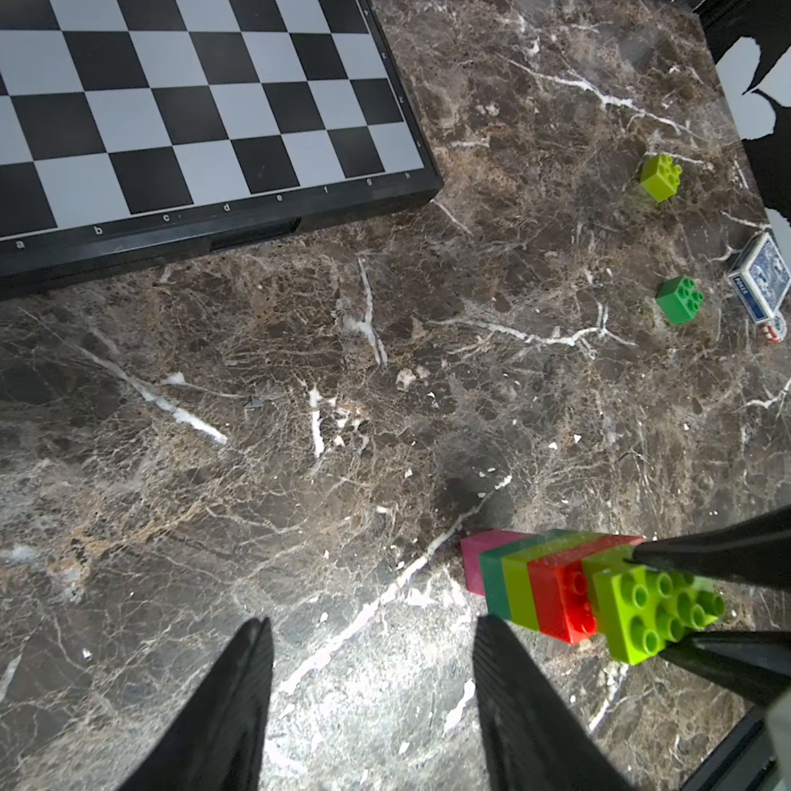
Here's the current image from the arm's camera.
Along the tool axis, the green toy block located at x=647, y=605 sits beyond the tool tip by 0.060 m.
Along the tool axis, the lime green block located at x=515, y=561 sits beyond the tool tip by 0.104 m.
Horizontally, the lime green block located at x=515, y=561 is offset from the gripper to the right.
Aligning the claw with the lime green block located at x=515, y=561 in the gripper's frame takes 0.078 m right and 0.094 m down.
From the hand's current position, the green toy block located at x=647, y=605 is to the right.
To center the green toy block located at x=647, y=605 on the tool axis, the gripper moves 0.115 m right and 0.069 m down.
